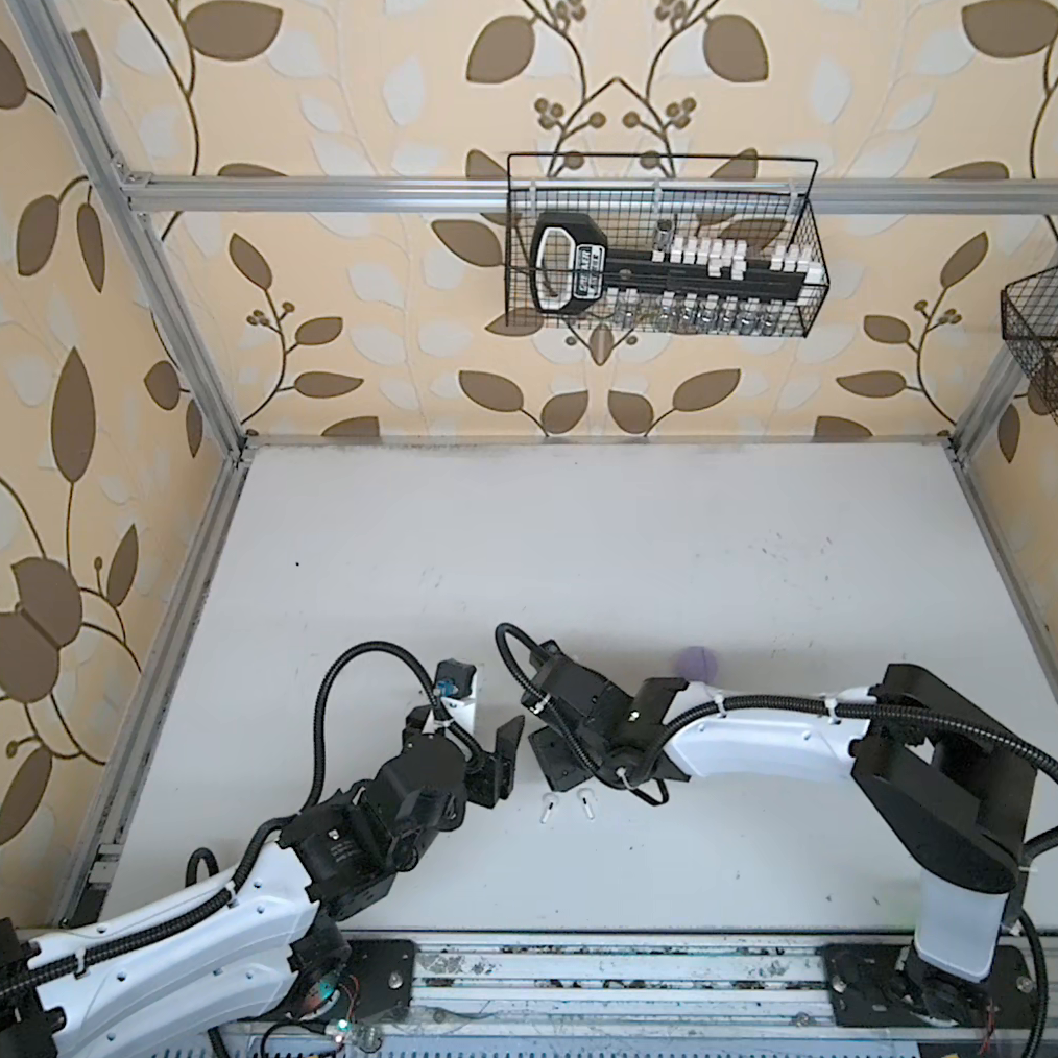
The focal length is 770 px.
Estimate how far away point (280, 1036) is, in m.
0.741
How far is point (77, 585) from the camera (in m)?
0.885
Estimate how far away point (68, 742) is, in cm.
87.3
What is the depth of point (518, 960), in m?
0.774
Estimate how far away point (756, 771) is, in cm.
57.0
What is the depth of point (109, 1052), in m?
0.503
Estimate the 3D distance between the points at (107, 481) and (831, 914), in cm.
96.3
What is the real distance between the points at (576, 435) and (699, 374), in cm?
22.3
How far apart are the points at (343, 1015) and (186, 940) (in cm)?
30.0
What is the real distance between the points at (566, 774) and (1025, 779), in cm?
42.8
